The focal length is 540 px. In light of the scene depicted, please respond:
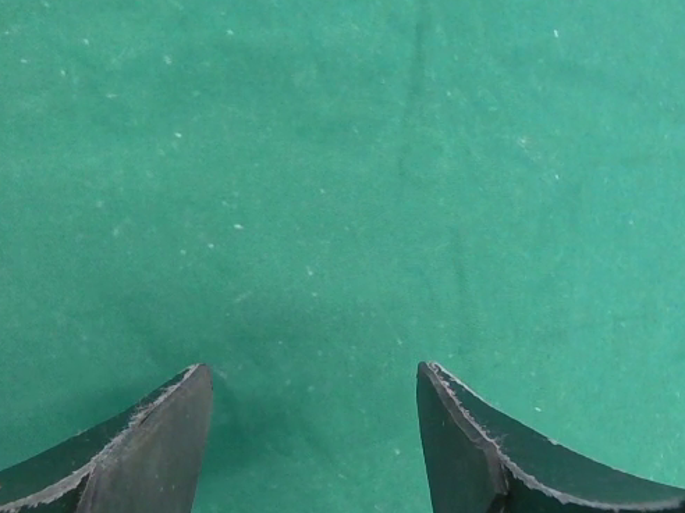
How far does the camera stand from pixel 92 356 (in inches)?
6.84

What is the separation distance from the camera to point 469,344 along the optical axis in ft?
0.77

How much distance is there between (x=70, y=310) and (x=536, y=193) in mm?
207

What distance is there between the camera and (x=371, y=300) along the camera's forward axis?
218mm

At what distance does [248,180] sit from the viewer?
20.3 centimetres

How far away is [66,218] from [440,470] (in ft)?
0.46

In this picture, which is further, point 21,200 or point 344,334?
point 344,334

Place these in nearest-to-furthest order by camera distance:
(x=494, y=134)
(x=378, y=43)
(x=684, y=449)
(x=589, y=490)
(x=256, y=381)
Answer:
(x=589, y=490)
(x=256, y=381)
(x=378, y=43)
(x=494, y=134)
(x=684, y=449)

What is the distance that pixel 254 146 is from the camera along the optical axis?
20.5cm

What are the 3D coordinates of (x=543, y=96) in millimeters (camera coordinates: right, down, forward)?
(100, -79, 271)

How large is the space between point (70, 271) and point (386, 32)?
6.25 inches

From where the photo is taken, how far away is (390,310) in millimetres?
221

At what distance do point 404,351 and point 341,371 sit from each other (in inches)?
1.15

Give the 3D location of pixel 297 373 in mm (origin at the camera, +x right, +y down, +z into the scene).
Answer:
(-17, 44, 201)

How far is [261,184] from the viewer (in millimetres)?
205

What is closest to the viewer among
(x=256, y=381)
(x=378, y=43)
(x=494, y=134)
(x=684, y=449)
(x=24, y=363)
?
(x=24, y=363)

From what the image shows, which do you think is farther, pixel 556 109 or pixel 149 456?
pixel 556 109

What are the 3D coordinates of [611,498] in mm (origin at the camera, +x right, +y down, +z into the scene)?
(30, 27, 59)

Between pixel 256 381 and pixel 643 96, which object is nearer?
pixel 256 381

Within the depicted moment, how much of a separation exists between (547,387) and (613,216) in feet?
0.33

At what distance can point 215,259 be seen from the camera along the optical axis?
0.637 ft

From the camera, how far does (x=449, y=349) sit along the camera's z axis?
230mm
